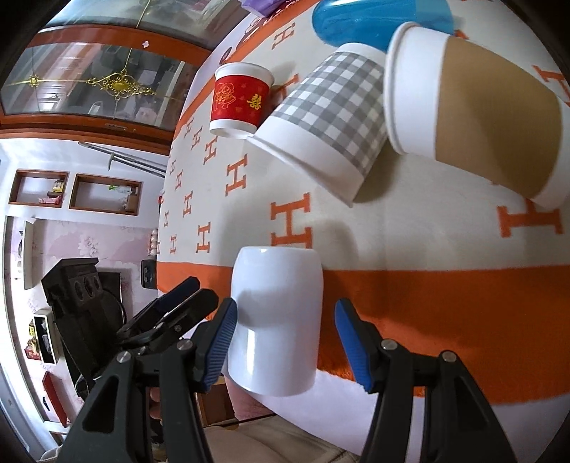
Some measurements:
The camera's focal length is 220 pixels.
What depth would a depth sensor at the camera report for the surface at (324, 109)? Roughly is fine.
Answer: 0.08m
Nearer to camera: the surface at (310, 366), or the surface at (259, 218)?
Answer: The surface at (310, 366)
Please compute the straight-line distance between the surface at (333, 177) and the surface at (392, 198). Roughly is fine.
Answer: 0.05m
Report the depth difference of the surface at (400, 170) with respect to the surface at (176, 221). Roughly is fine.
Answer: -0.31m
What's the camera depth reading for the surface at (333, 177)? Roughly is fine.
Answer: 0.09m
